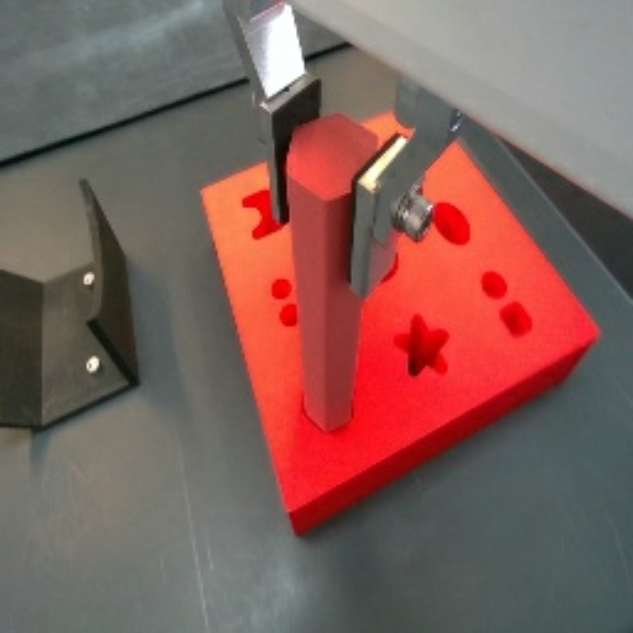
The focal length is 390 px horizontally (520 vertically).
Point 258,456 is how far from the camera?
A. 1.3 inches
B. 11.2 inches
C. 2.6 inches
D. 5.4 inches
B. 11.2 inches
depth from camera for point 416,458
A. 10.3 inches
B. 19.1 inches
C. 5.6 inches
A. 10.3 inches
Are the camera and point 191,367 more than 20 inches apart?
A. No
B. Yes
A. No
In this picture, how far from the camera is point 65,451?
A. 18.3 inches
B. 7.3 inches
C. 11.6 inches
C. 11.6 inches
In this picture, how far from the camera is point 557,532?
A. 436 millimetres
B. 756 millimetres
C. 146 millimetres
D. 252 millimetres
D. 252 millimetres
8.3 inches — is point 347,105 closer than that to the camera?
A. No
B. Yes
A. No
